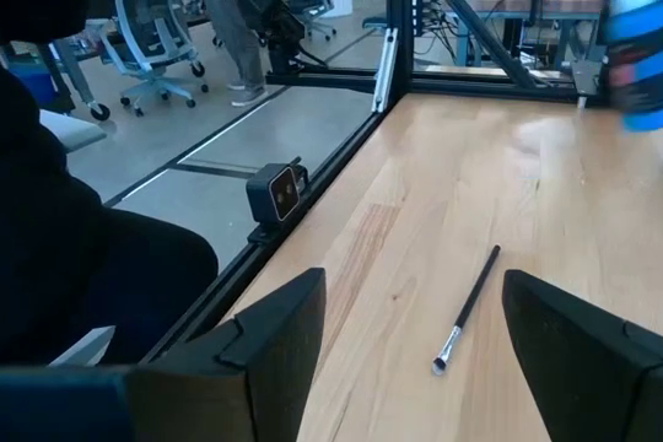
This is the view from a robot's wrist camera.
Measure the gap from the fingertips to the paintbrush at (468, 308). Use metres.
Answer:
0.208
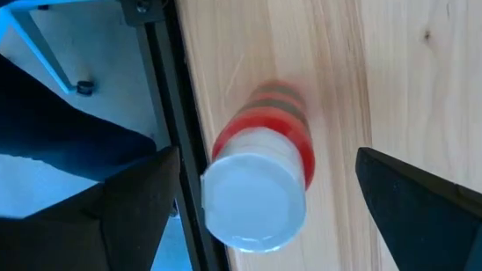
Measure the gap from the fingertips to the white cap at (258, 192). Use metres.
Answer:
0.043
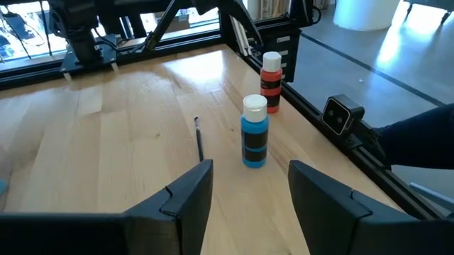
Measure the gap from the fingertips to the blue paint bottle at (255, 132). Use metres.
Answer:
0.162
